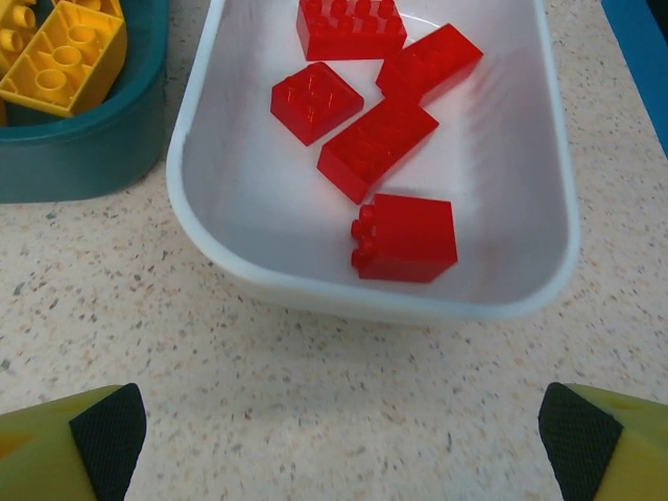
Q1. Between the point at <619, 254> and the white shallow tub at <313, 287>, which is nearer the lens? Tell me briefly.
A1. The white shallow tub at <313, 287> is nearer.

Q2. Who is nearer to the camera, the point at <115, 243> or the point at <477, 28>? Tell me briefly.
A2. Should be the point at <115, 243>.

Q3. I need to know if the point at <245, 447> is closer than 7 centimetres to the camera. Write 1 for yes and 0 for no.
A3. 0

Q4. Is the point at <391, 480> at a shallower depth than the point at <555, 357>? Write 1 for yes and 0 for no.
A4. 1

